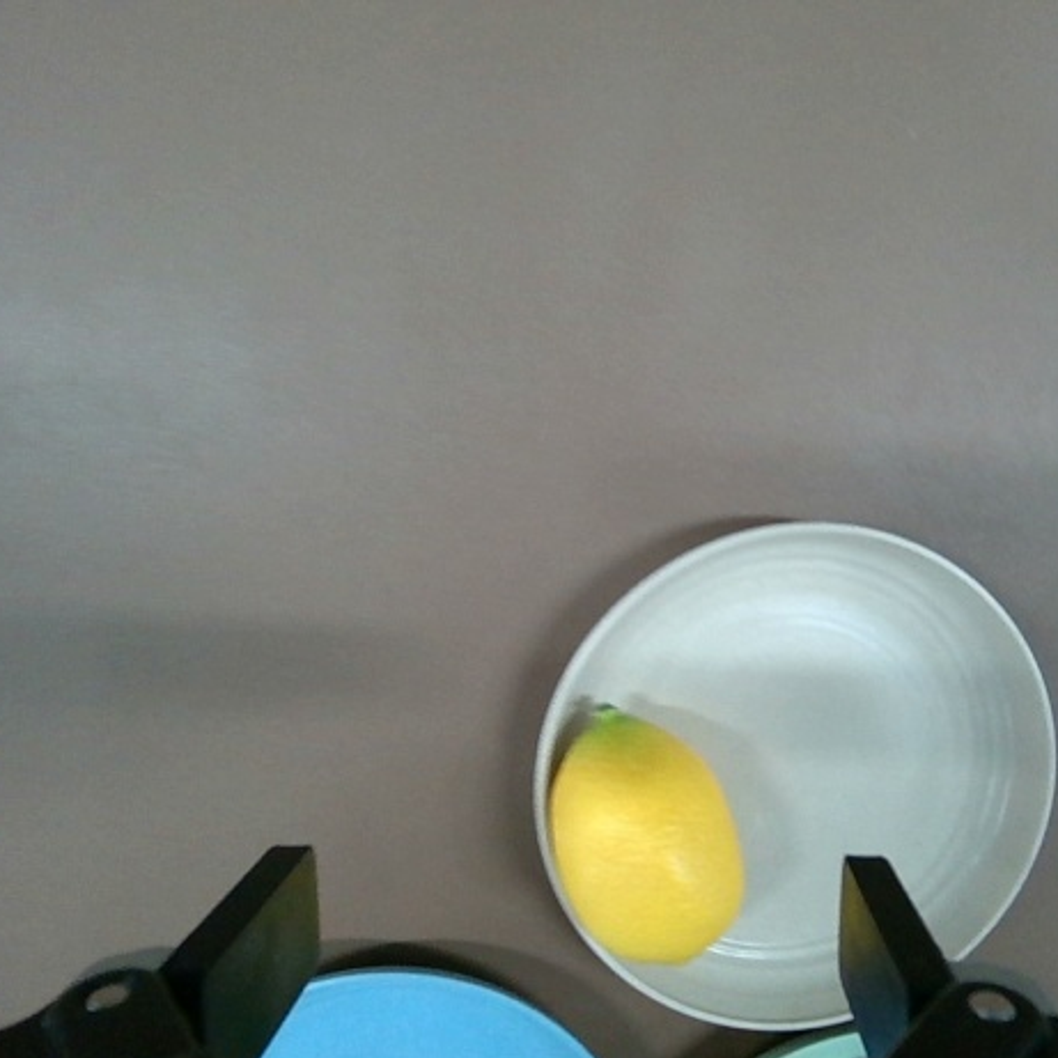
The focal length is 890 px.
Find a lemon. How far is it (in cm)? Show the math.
Pixel: (648, 836)
Edges: (619, 712), (669, 964)
Apparent size = sqrt((669 - 619)^2 + (964 - 712)^2) = 257 px
Physical size ≈ 8.4 cm
Depth = focal length * physical size / apparent size = 890 * 8.4 / 257 = 29.1 cm
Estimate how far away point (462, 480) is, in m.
0.32
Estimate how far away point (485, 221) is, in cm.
31.3
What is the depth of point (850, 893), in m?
0.14
